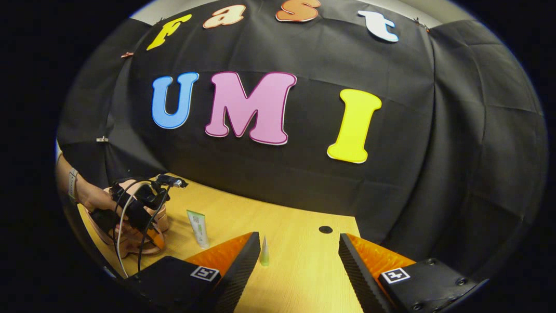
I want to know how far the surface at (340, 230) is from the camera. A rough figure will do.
approximately 56 cm
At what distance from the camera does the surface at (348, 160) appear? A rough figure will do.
approximately 58 cm
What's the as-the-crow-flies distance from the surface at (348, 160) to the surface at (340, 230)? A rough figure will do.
approximately 32 cm
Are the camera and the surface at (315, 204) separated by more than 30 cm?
yep
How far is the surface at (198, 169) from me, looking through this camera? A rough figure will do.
approximately 76 cm
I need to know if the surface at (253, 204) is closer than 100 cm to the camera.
yep
